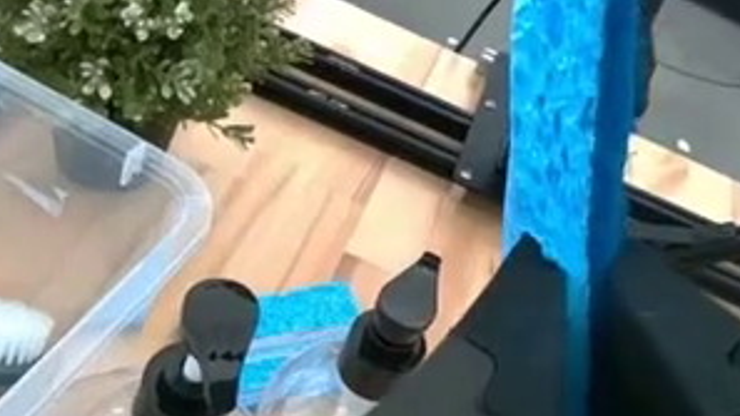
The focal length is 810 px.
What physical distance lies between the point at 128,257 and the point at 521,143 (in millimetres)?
464

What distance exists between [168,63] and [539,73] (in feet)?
1.215

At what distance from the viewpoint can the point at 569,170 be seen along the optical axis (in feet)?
0.296

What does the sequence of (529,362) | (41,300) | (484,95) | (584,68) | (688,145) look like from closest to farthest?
(529,362), (584,68), (41,300), (484,95), (688,145)

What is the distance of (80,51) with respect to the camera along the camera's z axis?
440mm

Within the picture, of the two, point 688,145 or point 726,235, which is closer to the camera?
point 726,235

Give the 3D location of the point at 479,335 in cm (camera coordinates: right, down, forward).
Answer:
(1.0, 1.2, 7.5)

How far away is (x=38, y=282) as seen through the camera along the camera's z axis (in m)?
0.500

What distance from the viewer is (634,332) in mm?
78

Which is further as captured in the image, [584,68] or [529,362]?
[584,68]

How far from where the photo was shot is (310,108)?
0.671 m

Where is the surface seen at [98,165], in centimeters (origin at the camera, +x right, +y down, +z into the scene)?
(-12.1, -2.0, 39.3)

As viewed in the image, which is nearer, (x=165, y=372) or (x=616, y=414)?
(x=616, y=414)

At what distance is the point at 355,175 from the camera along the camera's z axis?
2.097 feet

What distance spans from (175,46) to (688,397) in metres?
0.409

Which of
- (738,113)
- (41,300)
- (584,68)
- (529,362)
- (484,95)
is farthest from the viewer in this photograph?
(738,113)

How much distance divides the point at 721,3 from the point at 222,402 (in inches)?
8.07

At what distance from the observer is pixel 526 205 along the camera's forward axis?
94 millimetres

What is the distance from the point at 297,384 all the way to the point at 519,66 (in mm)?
271

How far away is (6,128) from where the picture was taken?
1.323 feet

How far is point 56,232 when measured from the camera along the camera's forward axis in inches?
20.80

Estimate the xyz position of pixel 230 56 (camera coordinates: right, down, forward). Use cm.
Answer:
(-7.4, -8.4, 45.4)

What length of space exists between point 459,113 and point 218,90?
30.2cm
